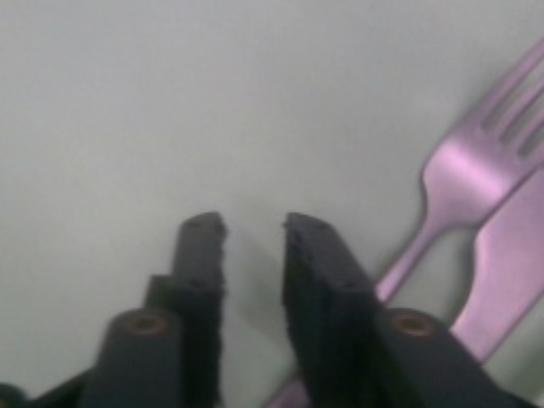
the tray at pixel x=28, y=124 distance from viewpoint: 13.1 centimetres
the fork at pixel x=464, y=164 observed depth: 13.5 centimetres
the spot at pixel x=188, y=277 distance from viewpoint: 7.6 centimetres
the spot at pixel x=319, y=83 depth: 13.9 centimetres
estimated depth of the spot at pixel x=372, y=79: 14.0 centimetres
